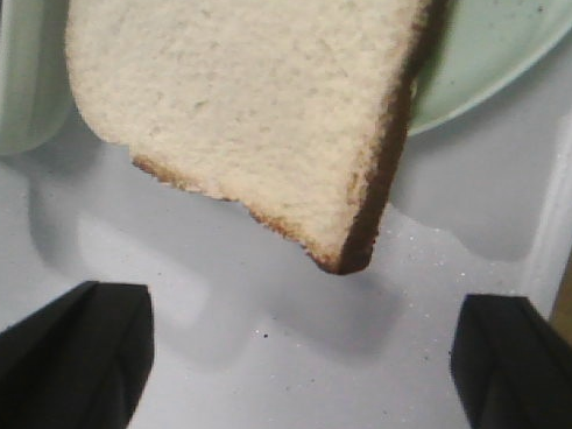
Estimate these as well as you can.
Q1. Work out how far the spot at pixel (405, 422) is from the camera's viewpoint.
(A) 0.385 m
(B) 0.196 m
A1. B

Q2. Work out how far the spot at pixel (392, 395) is from the camera's viewpoint.
(A) 0.199 m
(B) 1.250 m
(C) 0.367 m
(D) 0.677 m
A2. A

Q3. Work out how far the spot at pixel (425, 281) is from the camera's viewpoint.
(A) 0.721 m
(B) 0.186 m
(C) 0.292 m
(D) 0.459 m
A3. B

Q4. Work out how far the spot at pixel (11, 333) is from the camera's viewpoint.
(A) 0.090 m
(B) 0.181 m
(C) 0.364 m
A4. A

Q5. Work out how far the spot at pixel (258, 182) is from the camera's viewpoint.
(A) 0.074 m
(B) 0.113 m
(C) 0.172 m
A5. C

Q6. Work out how far the spot at pixel (90, 142) is from the camera's viewpoint.
(A) 0.289 m
(B) 0.567 m
A6. A

Q7. What's the range from the camera to the spot at pixel (83, 399)?
(A) 0.147 m
(B) 0.269 m
(C) 0.080 m
(D) 0.044 m
A7. C

